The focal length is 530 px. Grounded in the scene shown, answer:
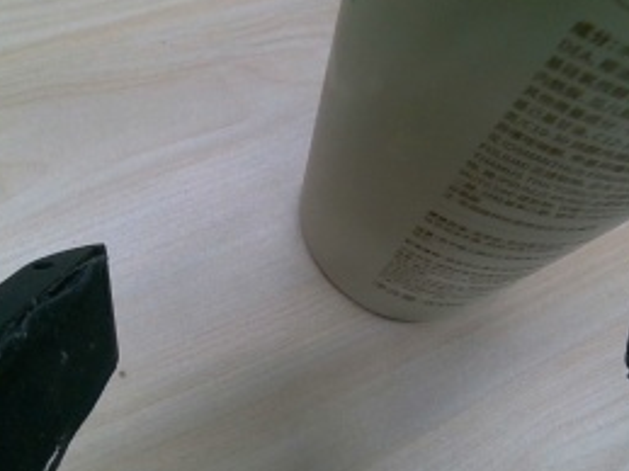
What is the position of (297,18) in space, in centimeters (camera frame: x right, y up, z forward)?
(-0.7, 8.9, 21.5)

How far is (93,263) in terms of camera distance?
0.085m

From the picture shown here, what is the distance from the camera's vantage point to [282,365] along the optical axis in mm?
164

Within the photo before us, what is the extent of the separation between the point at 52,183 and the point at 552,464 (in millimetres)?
186

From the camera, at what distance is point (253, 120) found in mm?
195

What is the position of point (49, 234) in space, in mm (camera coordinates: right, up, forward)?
(-86, 0, 171)

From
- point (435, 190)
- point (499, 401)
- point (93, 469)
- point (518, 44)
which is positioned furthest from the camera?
point (499, 401)

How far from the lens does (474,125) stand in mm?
86

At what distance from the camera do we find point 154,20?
0.678ft

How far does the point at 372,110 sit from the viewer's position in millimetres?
104

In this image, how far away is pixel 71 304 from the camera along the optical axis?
78 mm

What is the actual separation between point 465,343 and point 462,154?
0.321ft

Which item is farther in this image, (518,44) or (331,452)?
(331,452)

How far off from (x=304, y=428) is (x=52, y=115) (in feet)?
0.453

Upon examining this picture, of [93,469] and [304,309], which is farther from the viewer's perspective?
[304,309]

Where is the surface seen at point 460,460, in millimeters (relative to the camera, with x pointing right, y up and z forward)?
(45, -69, 160)

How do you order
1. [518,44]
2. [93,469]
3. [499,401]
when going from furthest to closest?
[499,401] > [93,469] > [518,44]

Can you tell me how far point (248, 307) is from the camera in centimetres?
17.0

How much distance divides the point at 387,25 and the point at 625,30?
1.49 inches

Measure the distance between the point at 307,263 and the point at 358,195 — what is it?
0.056 metres

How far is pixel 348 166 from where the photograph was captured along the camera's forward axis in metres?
0.123

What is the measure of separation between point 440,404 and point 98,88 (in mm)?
162

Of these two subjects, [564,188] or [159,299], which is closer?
[564,188]
